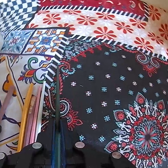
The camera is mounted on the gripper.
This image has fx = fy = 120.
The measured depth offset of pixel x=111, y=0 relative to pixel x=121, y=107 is 6.9 cm.
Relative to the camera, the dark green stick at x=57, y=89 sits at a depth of 13.9 cm.
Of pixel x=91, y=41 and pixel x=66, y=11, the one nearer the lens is pixel x=91, y=41.
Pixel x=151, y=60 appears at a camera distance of 16.7 cm.
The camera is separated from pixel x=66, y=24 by 20.4 cm.
